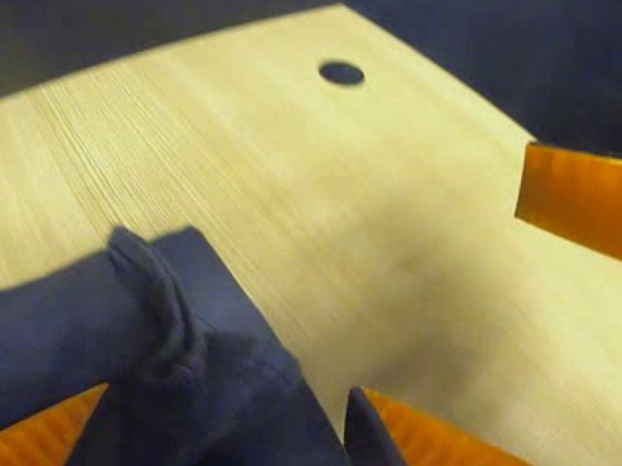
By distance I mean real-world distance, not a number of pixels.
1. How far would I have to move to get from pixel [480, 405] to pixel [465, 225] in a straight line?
18.8 cm.
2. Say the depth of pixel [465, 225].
44.1 cm.
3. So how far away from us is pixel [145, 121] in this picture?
44.7 cm.
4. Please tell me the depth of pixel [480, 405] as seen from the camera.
33.1 cm.
